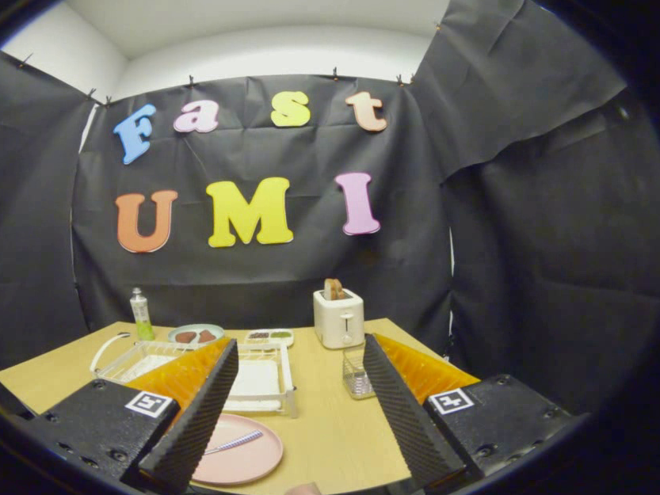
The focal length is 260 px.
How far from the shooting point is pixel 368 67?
3.741ft

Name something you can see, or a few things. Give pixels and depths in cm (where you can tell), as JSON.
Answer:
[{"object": "divided tray", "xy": [268, 336], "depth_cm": 76.7}, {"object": "white toaster", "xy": [340, 317], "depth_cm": 68.1}, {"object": "white dish rack", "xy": [264, 384], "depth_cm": 46.6}, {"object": "green bottle", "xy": [142, 317], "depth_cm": 64.5}, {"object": "wooden table", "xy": [335, 430]}, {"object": "small clear mesh basket", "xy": [356, 375]}]

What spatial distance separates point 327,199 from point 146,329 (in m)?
0.912

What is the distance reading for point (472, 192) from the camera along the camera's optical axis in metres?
0.892

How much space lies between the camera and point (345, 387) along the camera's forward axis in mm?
466

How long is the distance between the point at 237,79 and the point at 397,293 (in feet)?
4.755

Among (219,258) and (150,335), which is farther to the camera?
(219,258)

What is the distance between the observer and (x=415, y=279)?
1.086 meters

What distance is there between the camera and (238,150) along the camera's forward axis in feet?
3.215

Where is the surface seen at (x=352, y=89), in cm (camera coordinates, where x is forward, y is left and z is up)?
(112.0, -14.9, 97.4)

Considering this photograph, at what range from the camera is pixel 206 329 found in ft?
2.633

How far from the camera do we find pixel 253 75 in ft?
3.305

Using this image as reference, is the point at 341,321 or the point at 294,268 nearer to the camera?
the point at 341,321

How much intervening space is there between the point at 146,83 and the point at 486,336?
7.437ft

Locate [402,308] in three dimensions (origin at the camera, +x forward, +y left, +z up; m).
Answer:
(1.073, -0.327, -0.309)

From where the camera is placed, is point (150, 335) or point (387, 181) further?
point (387, 181)

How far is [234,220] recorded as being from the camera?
3.174 feet

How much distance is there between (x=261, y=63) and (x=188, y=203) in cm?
101.1
